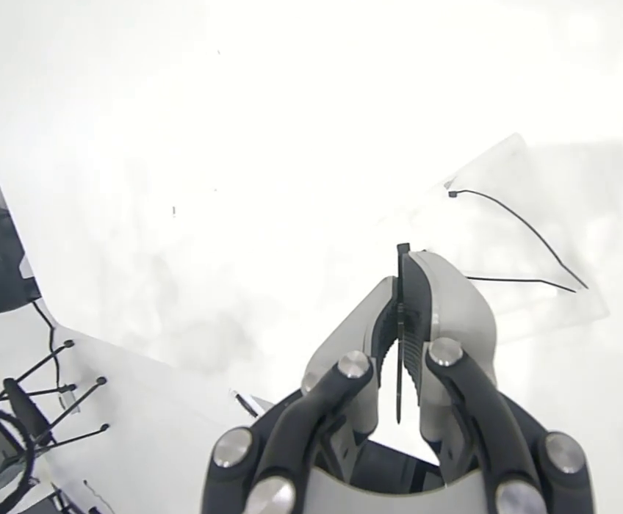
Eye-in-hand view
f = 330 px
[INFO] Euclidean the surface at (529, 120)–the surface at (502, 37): 4.5 cm.
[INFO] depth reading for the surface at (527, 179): 16.0 cm.
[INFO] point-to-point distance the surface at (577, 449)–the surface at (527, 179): 14.9 cm.
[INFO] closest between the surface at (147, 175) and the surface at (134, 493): The surface at (147, 175).
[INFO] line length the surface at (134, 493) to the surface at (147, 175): 380.5 cm.
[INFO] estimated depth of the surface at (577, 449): 5.4 cm.
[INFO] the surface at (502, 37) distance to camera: 15.5 cm.
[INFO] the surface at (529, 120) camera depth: 15.3 cm.
